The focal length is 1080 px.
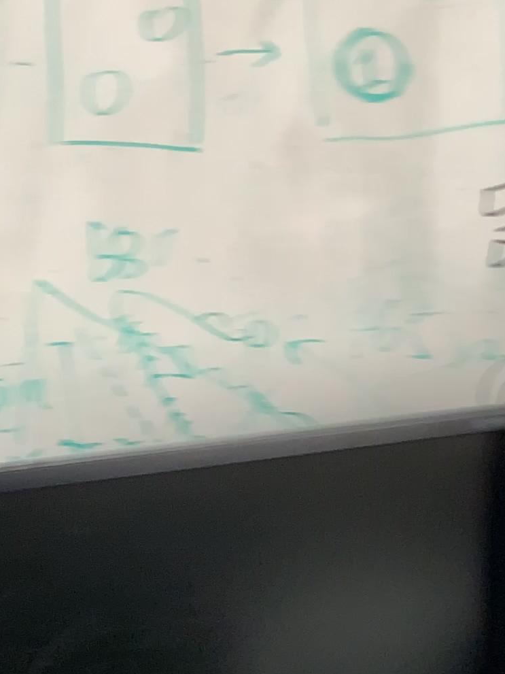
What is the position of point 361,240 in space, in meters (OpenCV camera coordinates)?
(0.09, -0.08, 0.95)

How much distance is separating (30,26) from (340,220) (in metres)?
0.30

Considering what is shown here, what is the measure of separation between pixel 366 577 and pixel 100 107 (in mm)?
450

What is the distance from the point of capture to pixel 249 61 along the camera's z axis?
3.01 ft

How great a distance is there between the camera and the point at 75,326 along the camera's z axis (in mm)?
974

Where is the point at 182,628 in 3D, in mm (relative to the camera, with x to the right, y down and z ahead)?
(-54, 226, 829)

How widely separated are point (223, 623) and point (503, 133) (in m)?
0.47

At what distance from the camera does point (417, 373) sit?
98cm

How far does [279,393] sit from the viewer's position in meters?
0.98

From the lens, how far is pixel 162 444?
0.80 meters

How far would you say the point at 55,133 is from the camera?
36.8 inches

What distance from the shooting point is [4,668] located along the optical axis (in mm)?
789

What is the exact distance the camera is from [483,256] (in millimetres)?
954

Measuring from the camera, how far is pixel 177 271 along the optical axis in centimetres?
96

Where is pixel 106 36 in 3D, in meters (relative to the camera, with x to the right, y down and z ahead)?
(-0.12, -0.25, 0.92)
